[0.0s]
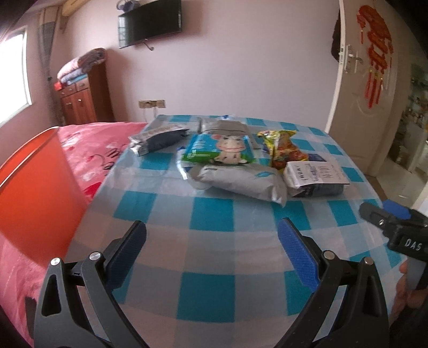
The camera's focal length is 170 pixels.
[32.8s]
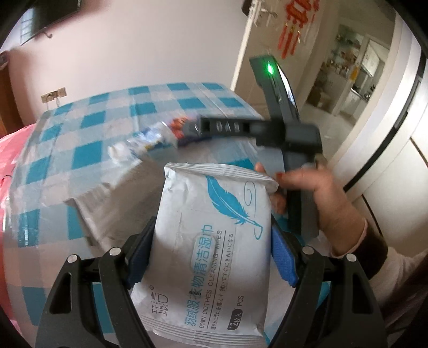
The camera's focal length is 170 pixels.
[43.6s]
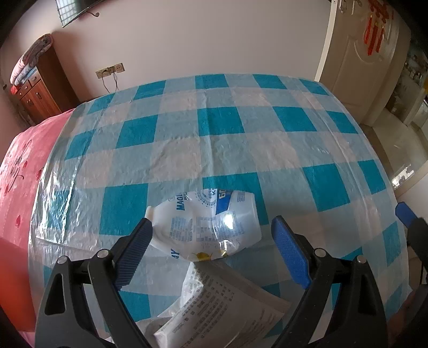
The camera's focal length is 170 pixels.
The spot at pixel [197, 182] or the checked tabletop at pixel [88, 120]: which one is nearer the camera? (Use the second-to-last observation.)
spot at pixel [197, 182]

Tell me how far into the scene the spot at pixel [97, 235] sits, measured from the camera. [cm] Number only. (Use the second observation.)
11.0

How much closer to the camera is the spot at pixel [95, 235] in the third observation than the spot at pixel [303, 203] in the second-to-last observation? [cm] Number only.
3.1

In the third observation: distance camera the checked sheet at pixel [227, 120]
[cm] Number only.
20.3

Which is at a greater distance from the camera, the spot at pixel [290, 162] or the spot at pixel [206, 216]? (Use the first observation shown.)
spot at pixel [290, 162]

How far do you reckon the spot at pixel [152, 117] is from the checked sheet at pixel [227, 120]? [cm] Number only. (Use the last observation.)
10.5

